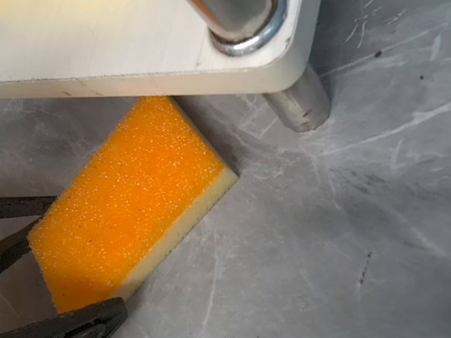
### Pushing the orange-topped sponge leftward: does that bring it nearer the image centre?
A: yes
B: no
B

### To slide the orange-topped sponge away from the centre of the photo, which side of it should I push, right or left?
A: right
B: left
A

